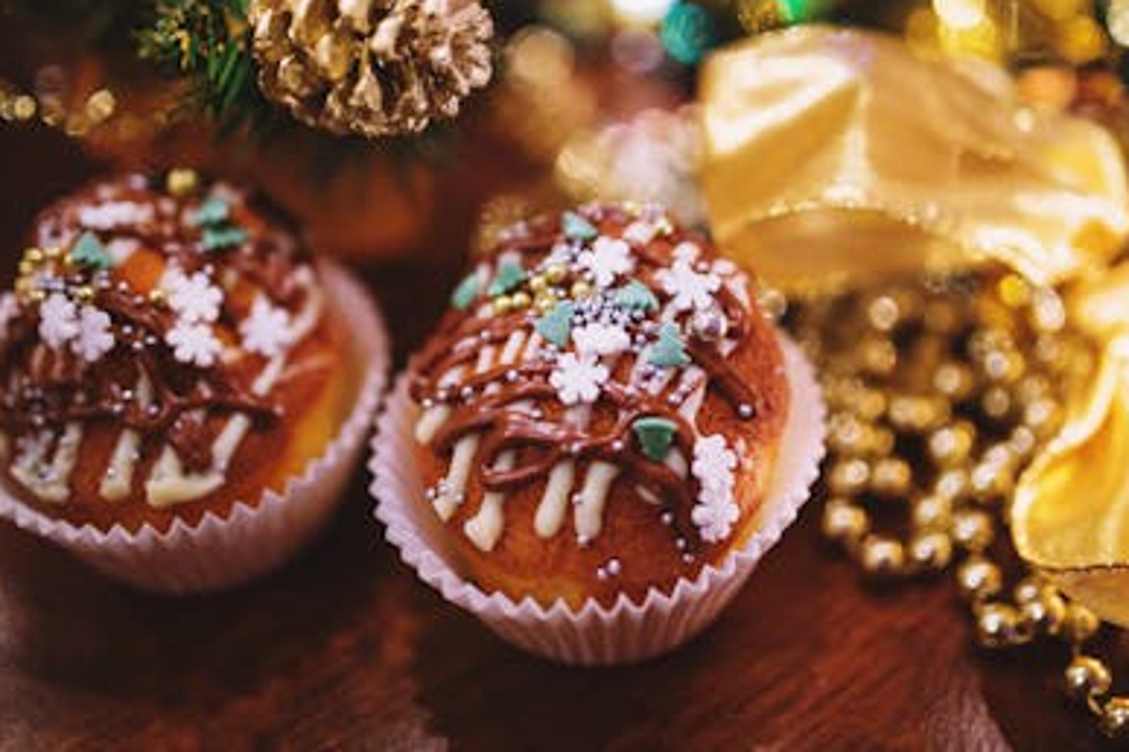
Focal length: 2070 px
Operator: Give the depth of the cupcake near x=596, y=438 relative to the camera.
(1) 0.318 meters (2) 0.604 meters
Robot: 1
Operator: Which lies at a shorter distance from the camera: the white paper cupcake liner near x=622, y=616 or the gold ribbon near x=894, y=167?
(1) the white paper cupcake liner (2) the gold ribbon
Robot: 1
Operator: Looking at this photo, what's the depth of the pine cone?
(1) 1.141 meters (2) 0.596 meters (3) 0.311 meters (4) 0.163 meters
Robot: 3
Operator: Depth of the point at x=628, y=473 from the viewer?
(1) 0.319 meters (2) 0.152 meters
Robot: 1
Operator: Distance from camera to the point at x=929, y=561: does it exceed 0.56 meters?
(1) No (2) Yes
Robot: 1
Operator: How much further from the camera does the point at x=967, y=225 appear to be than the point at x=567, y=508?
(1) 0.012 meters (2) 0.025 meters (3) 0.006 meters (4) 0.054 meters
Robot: 4
